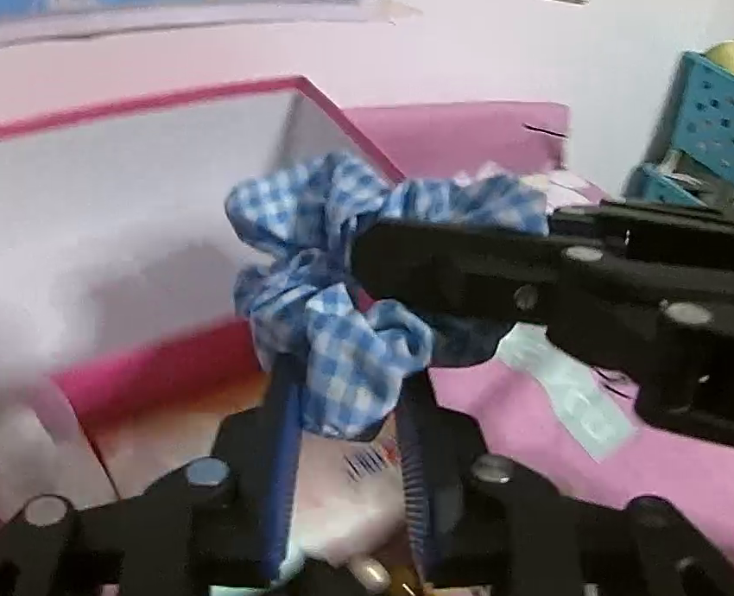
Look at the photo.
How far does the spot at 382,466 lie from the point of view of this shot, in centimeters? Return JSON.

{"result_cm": 20.7}

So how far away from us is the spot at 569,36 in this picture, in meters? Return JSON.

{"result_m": 0.501}

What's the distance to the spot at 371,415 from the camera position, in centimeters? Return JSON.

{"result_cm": 10.9}

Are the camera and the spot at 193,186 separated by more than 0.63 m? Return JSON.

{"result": false}

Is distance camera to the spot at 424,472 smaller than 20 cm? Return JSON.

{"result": true}

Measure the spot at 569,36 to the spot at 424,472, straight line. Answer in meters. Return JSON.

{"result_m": 0.562}

